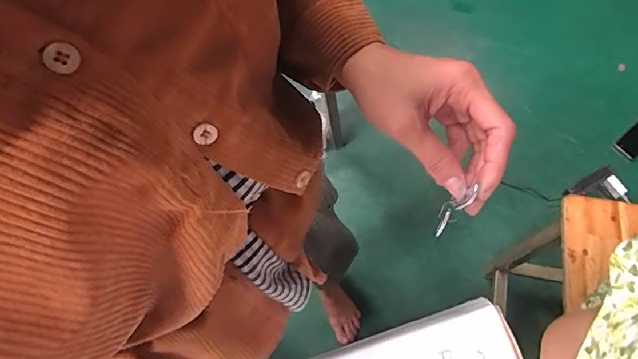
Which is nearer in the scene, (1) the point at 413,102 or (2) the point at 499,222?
(1) the point at 413,102

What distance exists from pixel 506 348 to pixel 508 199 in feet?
3.11

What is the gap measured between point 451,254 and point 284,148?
1141 mm

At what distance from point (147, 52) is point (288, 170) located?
10.8cm

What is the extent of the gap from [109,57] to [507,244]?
4.224 feet

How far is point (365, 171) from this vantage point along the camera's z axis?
4.679 ft

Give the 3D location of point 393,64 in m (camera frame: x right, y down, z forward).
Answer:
(0.047, -0.073, 0.280)

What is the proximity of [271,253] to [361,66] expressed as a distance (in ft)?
0.62

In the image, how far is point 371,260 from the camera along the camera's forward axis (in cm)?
132.0

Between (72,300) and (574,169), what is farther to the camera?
(574,169)

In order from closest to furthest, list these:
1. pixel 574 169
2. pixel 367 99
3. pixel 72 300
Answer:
pixel 72 300, pixel 367 99, pixel 574 169

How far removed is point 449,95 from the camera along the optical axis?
267 millimetres

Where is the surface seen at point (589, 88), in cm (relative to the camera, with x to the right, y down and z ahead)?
(96.2, -32.0, 149.2)

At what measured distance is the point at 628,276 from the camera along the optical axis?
0.30 m

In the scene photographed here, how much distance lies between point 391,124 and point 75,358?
193 mm

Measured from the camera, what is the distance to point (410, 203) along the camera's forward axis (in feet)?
4.58

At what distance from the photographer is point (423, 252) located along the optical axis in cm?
133.3

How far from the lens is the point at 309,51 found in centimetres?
32.2

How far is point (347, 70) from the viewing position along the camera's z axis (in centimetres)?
29.7

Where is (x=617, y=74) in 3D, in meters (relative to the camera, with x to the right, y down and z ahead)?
(1.045, -0.364, 1.449)

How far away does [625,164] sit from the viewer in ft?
4.32

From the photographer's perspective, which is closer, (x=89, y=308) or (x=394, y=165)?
(x=89, y=308)

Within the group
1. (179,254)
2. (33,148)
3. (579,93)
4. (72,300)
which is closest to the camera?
(33,148)
